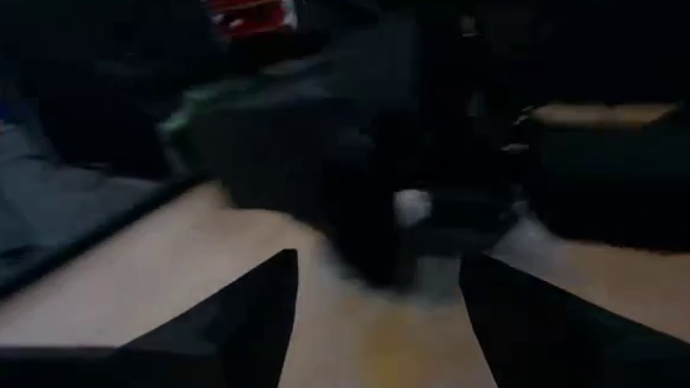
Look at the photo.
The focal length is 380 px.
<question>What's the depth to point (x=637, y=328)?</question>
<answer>approximately 0.063 metres</answer>
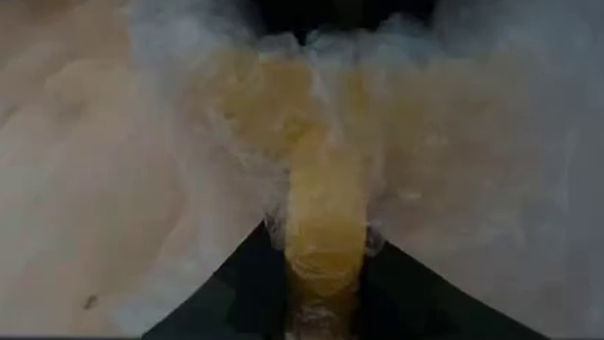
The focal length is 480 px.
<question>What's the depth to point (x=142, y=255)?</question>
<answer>approximately 0.195 metres</answer>
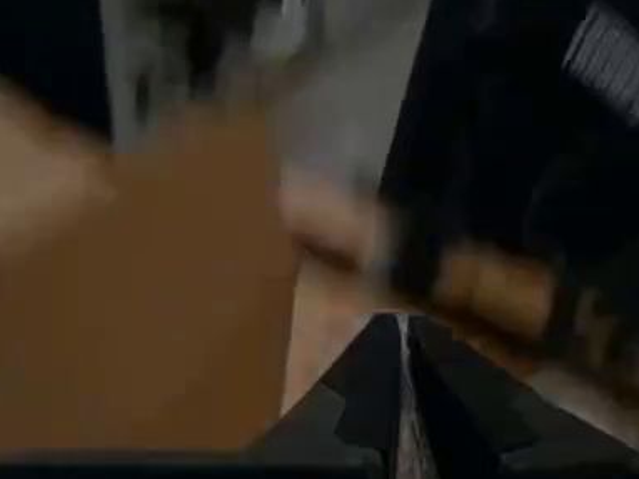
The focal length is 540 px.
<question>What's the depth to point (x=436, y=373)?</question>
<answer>approximately 0.078 metres</answer>
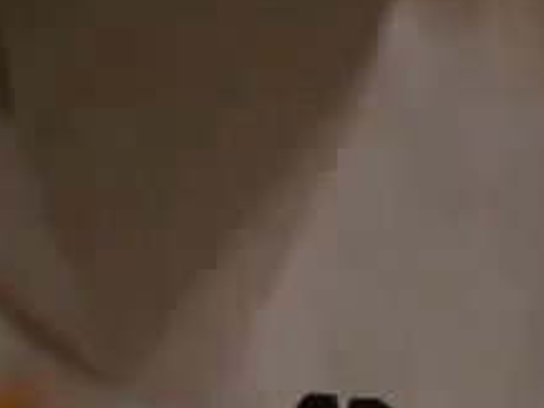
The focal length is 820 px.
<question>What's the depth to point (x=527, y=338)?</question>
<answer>approximately 0.418 metres</answer>
